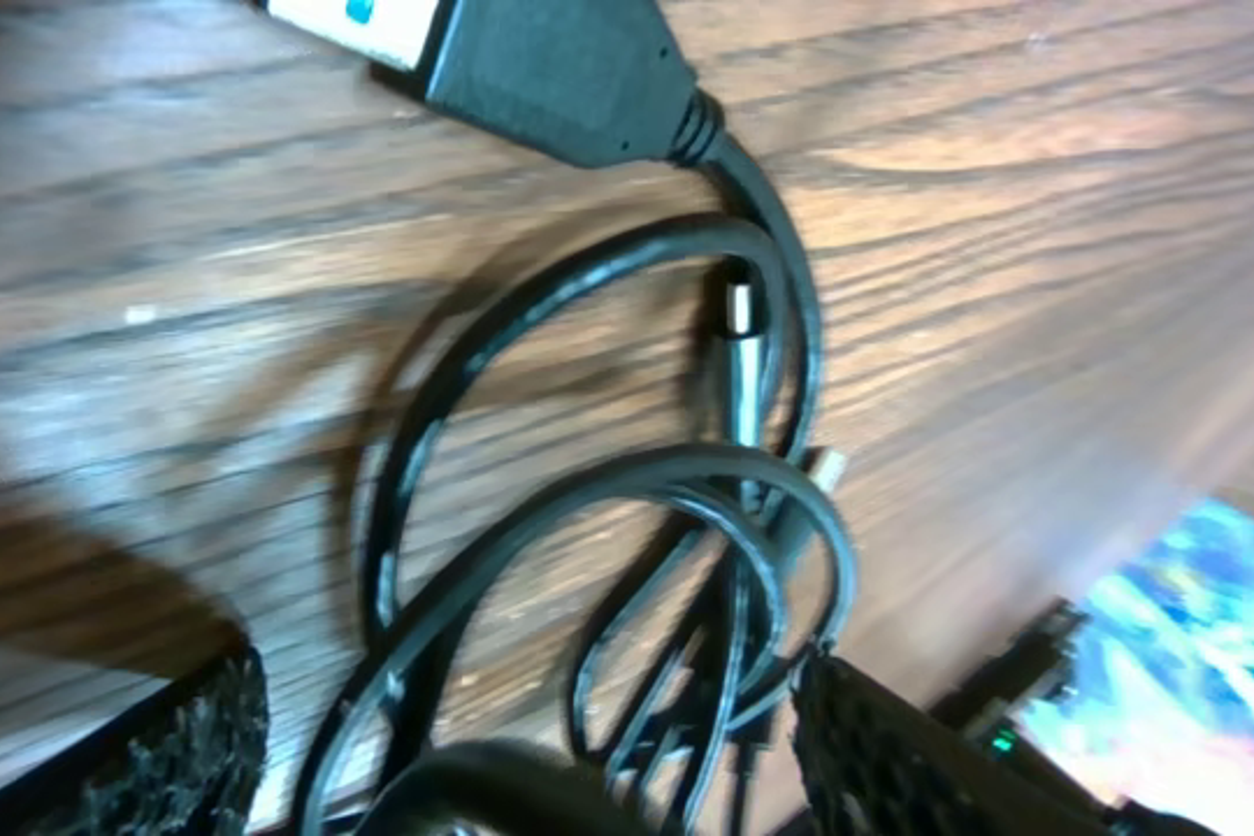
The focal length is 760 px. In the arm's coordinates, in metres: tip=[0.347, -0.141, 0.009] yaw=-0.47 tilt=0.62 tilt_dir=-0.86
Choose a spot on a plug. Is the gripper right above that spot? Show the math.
Plug: at (565, 73)
Where the gripper would land: (449, 573)
Gap right in the image: about 0.015 m
Gap up in the image: about 0.067 m
Image right, in the arm's axes = (cos(yaw), sin(yaw)) = (cos(-0.47), sin(-0.47)) = (0.892, -0.453)
Image up, in the arm's axes = (-sin(yaw), cos(yaw)) = (0.453, 0.892)
Move = gap right * image right + gap up * image up = 0.015 * (0.892, -0.453) + 0.067 * (0.453, 0.892) = (0.044, 0.053) m
Goal = tip + move = (0.347, -0.141) + (0.044, 0.053) = (0.391, -0.088) m
Distance to move = sqrt(0.044^2 + 0.053^2) = 0.069 m
Lined up (within 0.02 m)? 0.069 >= 0.02, so no
